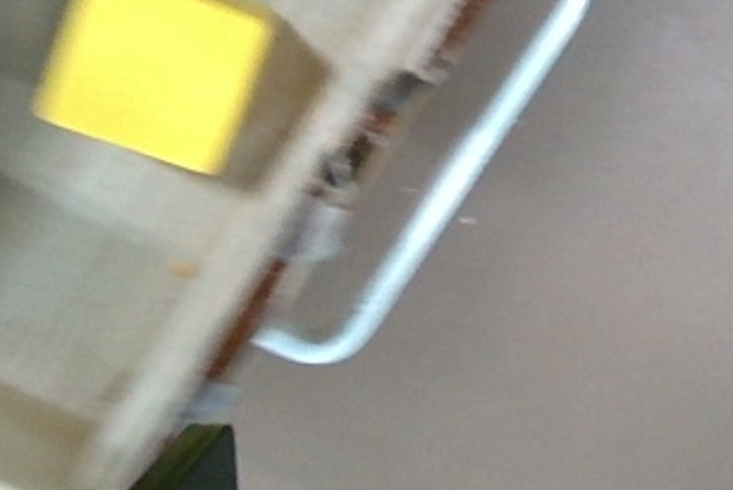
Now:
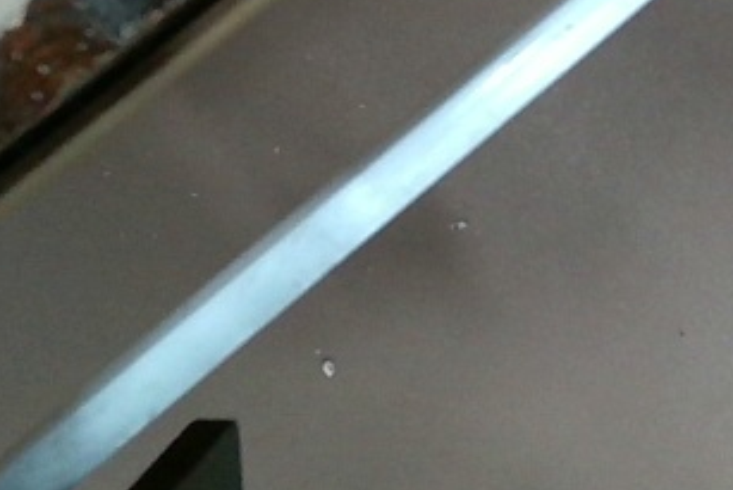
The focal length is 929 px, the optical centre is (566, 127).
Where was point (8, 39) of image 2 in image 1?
[372, 123]
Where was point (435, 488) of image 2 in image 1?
[540, 265]
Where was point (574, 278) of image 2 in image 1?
[585, 131]
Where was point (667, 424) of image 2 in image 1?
[661, 198]
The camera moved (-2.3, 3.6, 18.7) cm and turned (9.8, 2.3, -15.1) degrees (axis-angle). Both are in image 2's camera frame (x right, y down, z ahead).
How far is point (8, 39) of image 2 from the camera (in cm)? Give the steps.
Match in image 1: (372, 123)
Lens distortion: small
Without the rotation = (372, 123) rotated by (-9.8, -2.3, 15.1) degrees = (318, 225)
Disparity in x = 318 - 8 = 310 px
Pixels from centre = 318 - 566 = -248 px
Depth = (focal length * move right - pixels from centre * move ahead) / disparity = (929 * (-2.3) - (-248) * 18.7) / 310 = (-2136.7 - (-4637.6)) / 310 = 2500.9 / 310 = 8.1 cm
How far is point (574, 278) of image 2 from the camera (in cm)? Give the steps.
Match in image 1: (585, 131)
Lens distortion: small
Without the rotation = (585, 131) rotated by (-9.8, -2.3, 15.1) degrees = (525, 290)
Disparity in x = 525 - 574 = -49 px
Pixels from centre = 525 - 566 = -41 px
Depth = (focal length * move right - pixels from centre * move ahead) / disparity = (929 * (-2.3) - (-41) * 18.7) / (-49) = (-2136.7 - (-766.7)) / (-49) = -1370 / (-49) = 28.0 cm
